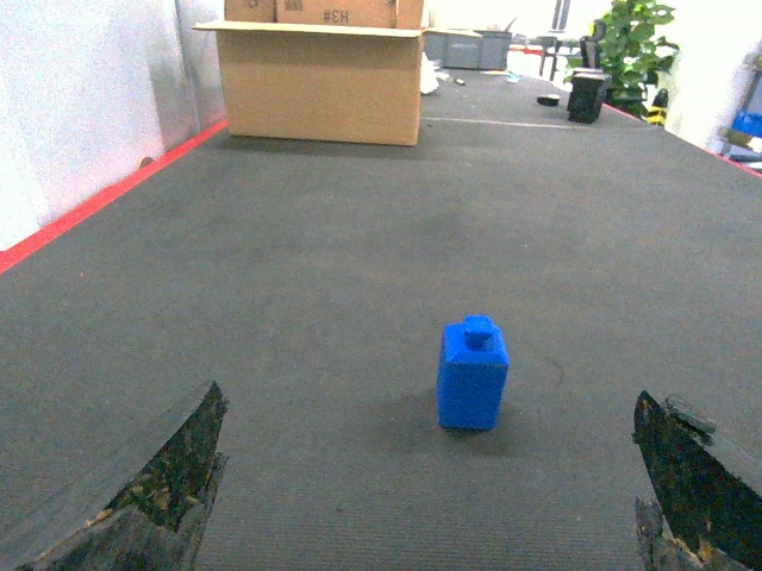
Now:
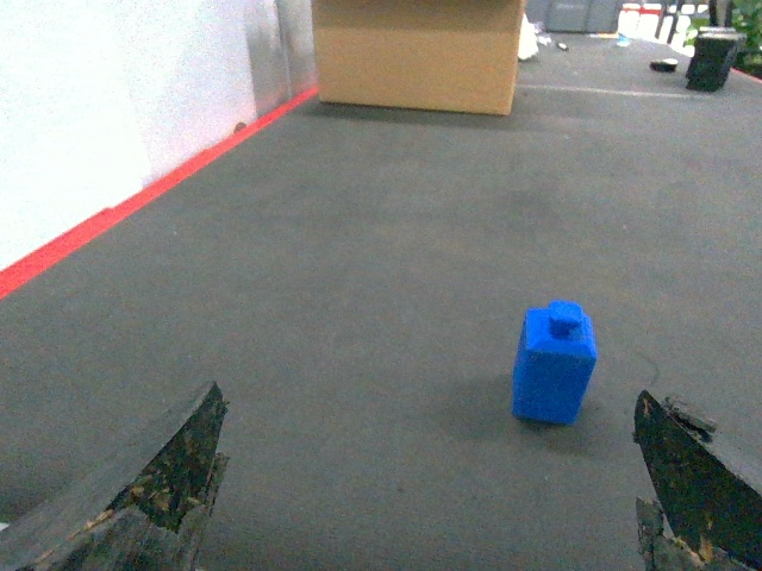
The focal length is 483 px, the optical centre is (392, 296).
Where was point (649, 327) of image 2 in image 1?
[553, 334]
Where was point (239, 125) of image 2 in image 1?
[146, 160]
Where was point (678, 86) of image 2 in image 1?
[561, 118]
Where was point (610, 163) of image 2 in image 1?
[509, 188]
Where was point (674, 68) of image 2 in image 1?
[557, 102]
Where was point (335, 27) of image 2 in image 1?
[241, 61]
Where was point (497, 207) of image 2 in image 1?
[410, 232]
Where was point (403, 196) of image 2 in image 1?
[320, 226]
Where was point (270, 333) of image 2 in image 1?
[195, 369]
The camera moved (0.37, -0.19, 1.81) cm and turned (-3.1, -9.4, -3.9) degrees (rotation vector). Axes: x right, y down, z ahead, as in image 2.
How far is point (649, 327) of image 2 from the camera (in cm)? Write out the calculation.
Same point in image 1: (553, 334)
Lens distortion: small
Without the rotation = (553, 334) rotated by (3.1, 9.4, 3.9) degrees = (644, 324)
Parallax in x = 644 - 649 = -5 px, too small to triangulate
Depth by eye ≈ 44.8 cm
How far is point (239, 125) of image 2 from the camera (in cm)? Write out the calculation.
Same point in image 1: (146, 160)
Lens distortion: small
Without the rotation = (146, 160) rotated by (3.1, 9.4, 3.9) degrees = (246, 128)
Parallax in x = 246 - 239 = 7 px, too small to triangulate
Depth by eye ≈ 100.5 cm
